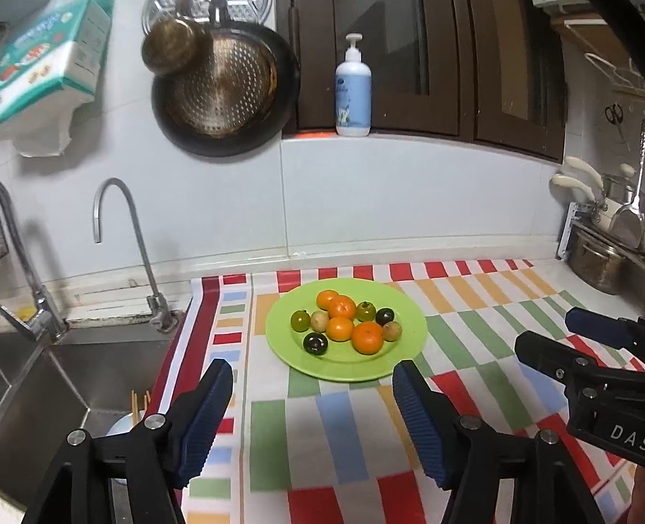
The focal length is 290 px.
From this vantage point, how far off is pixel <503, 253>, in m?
0.578 m.

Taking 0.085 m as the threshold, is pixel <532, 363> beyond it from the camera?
Yes.

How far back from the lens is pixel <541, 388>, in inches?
10.6 in.

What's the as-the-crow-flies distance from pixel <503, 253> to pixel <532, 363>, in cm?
56.2 cm.

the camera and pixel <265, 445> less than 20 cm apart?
No.

